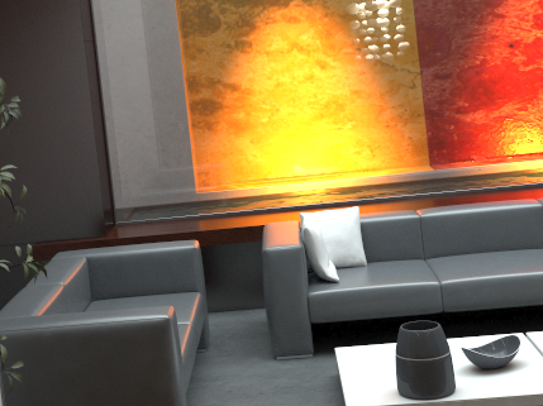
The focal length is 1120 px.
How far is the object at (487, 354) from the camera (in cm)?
548.3
